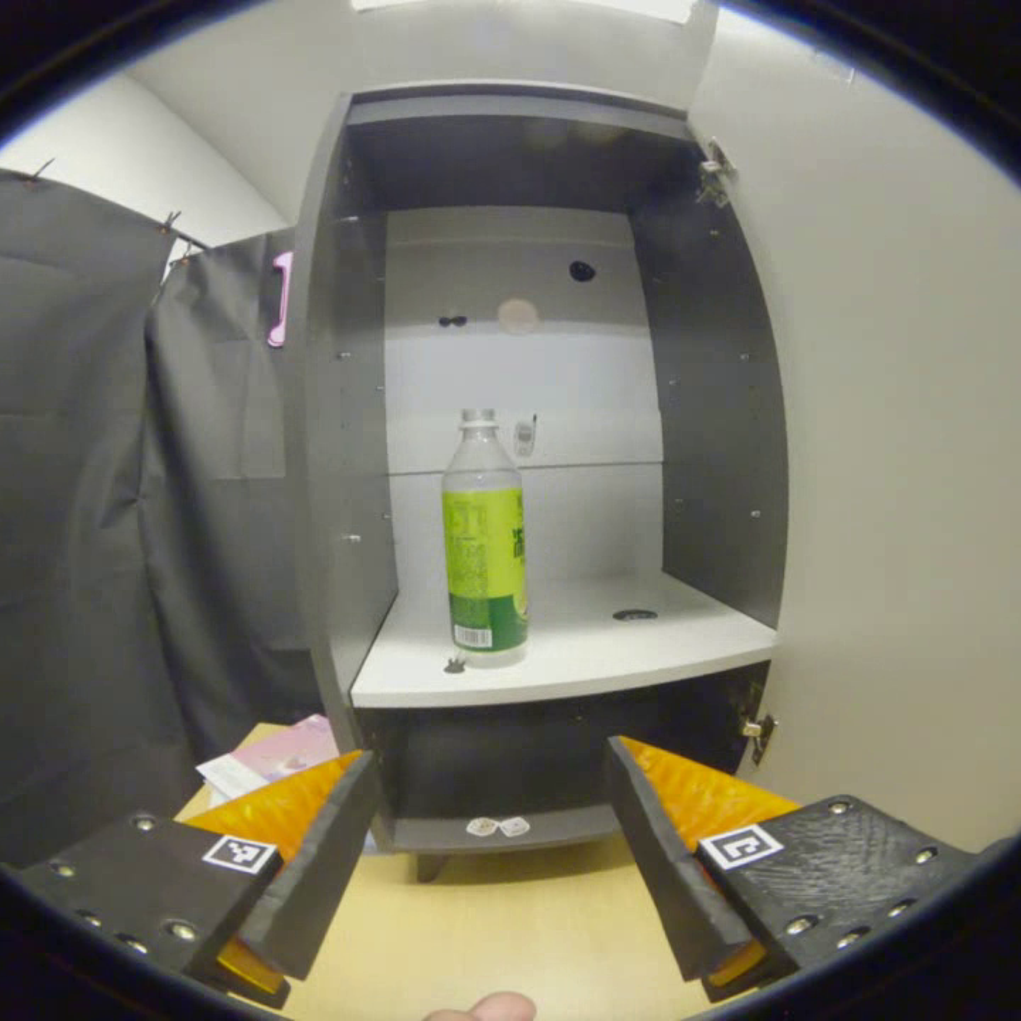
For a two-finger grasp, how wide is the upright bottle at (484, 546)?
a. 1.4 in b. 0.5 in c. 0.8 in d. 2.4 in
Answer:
d
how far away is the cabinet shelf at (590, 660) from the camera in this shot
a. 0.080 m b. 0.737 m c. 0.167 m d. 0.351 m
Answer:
d
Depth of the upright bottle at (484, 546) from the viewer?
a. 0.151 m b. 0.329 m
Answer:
b
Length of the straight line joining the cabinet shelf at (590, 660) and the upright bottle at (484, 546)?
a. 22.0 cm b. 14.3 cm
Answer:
b
